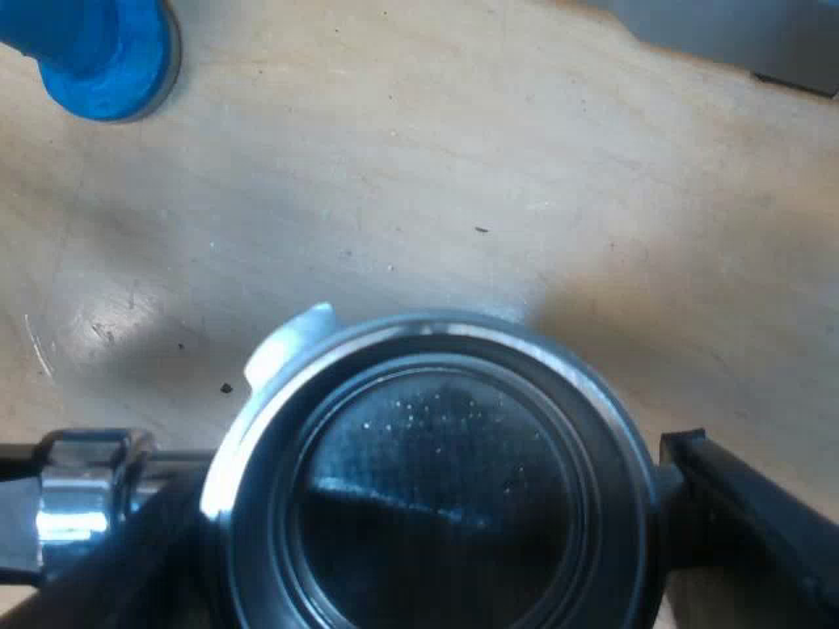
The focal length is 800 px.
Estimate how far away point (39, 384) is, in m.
0.299
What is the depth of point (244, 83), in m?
0.278
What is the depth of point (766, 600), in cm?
8.6
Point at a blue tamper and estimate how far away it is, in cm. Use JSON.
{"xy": [105, 53], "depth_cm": 26.4}
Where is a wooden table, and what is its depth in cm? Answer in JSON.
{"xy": [434, 171], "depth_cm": 26.3}
